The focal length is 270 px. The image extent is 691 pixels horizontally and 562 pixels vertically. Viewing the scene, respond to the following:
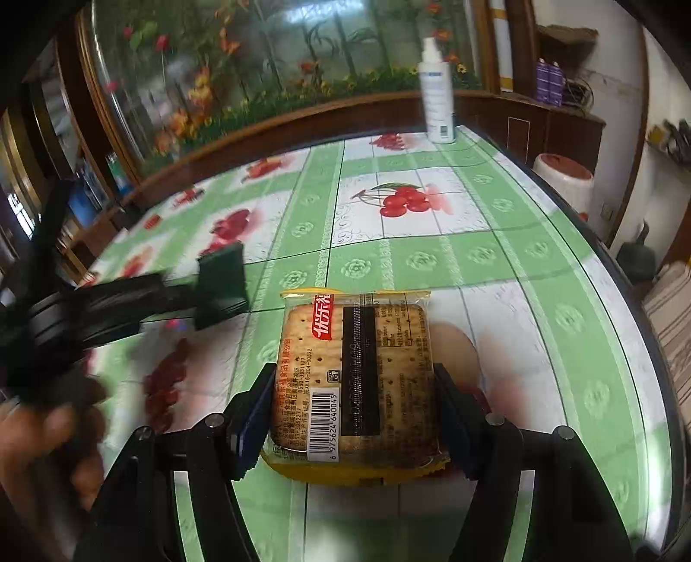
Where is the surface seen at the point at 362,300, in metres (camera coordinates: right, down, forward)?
(0.005, 0.001, 0.127)

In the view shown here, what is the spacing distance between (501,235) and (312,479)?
0.709ft

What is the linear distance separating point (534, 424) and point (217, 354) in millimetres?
208

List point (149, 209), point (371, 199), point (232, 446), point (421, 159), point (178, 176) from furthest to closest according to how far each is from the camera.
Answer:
point (178, 176), point (149, 209), point (421, 159), point (371, 199), point (232, 446)

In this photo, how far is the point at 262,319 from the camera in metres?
0.188

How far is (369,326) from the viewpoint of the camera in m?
0.118

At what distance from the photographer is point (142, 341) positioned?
7.84 inches

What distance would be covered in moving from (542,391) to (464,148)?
13.22 inches

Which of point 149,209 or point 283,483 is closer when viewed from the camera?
point 283,483

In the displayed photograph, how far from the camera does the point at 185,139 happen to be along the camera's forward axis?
35.81 inches

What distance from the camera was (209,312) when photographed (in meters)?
0.202

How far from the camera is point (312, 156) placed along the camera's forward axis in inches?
15.19

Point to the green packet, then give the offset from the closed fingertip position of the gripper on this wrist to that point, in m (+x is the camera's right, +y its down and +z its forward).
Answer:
[220, 285], offset (-0.117, -0.047, 0.086)

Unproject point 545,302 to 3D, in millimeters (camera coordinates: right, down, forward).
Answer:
(131, 3, 147)

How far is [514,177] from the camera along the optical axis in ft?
0.754

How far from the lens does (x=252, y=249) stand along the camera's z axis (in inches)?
9.78

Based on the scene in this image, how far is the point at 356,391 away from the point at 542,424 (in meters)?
0.103

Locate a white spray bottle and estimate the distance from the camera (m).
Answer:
[439, 91], 0.275 m

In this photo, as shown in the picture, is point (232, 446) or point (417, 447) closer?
point (232, 446)
